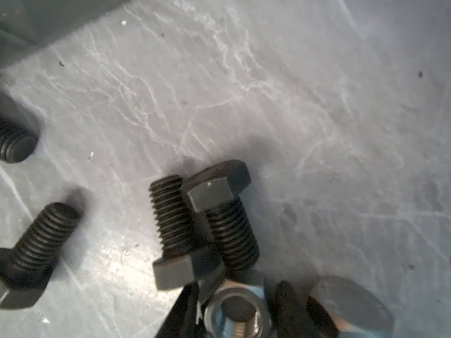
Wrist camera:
### To help a person at the camera spot the silver hex bolt at (353, 323), should I tell them it's right or left of the silver nut at (237, 324)?
right

### In image pixel coordinates, with x growing rightward, does the silver nut at (237, 324) have a larger x value than the silver hex bolt at (353, 323)?
no

